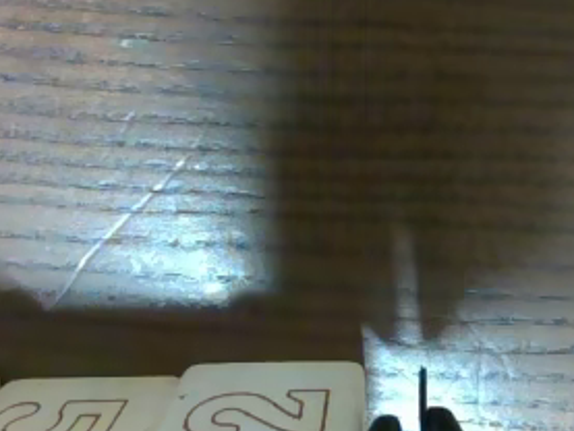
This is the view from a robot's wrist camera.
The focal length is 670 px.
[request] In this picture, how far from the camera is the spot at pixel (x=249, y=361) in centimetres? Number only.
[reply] 11.3
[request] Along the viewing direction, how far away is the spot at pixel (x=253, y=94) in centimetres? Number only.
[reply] 10.0
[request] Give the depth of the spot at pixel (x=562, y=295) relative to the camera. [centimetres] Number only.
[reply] 10.2
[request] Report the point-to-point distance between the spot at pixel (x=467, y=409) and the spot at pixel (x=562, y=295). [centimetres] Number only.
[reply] 2.5
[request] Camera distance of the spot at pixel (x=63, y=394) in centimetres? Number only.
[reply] 11.3
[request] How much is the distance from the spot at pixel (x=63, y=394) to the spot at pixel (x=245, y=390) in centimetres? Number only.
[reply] 3.0
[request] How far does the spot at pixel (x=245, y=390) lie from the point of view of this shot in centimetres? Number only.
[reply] 10.5
